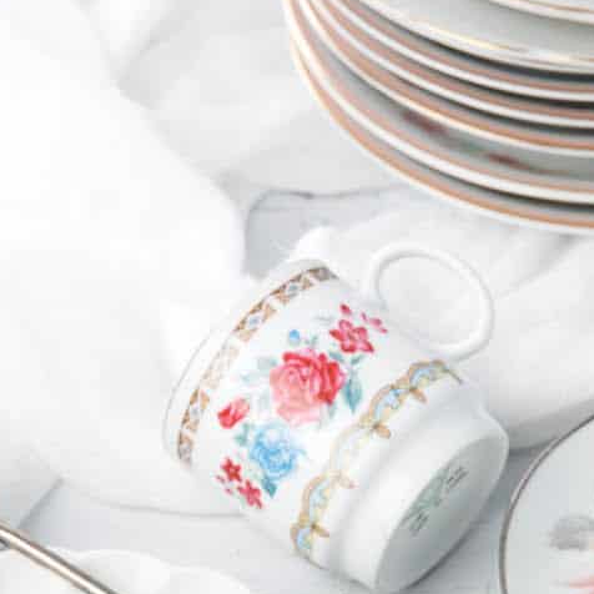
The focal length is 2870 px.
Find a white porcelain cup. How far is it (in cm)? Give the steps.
Location: (343, 421)
Endpoints: (217, 326), (472, 519)
Apparent size = √((472 − 217)² + (519 − 326)²) = 320 px
Real size ≈ 6.4 cm
Distance = focal length × real size ÷ apparent size = 2870 × 6.4 ÷ 320 = 57.4 cm
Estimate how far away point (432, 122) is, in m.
0.655
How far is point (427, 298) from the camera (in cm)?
63.7
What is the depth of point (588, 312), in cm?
63.6
